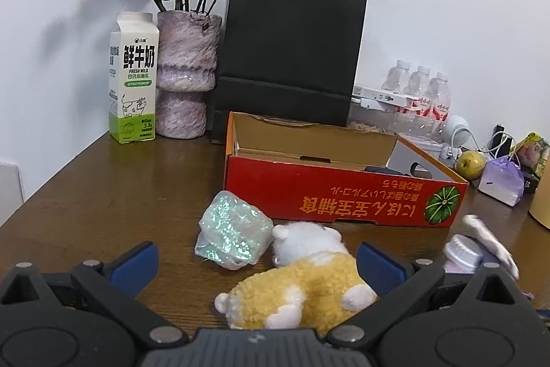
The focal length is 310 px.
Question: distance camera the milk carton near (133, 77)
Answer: About 488 mm from the camera.

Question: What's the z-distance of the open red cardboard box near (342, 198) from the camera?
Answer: Estimated at 347 mm.

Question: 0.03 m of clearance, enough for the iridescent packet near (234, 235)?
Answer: Nope

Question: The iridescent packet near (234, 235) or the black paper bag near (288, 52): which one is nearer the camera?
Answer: Going with the iridescent packet.

